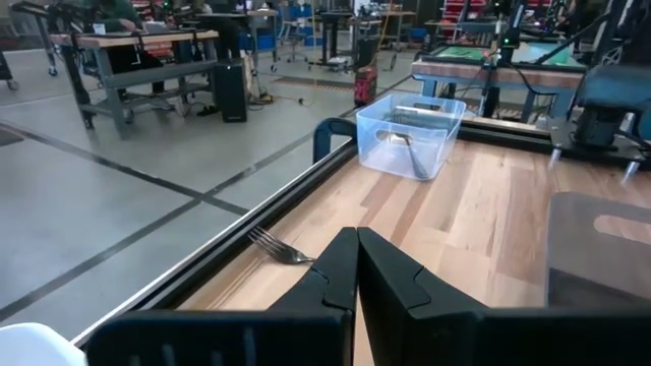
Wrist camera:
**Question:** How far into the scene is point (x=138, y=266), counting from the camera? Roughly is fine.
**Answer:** About 156 centimeters.

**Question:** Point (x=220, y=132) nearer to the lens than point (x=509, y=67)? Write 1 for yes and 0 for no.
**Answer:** 0

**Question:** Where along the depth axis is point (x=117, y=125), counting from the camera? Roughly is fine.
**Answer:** About 310 centimeters.

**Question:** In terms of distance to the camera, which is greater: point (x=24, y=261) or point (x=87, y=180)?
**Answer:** Point (x=87, y=180).

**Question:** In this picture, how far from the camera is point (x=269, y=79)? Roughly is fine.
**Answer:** About 517 centimeters.

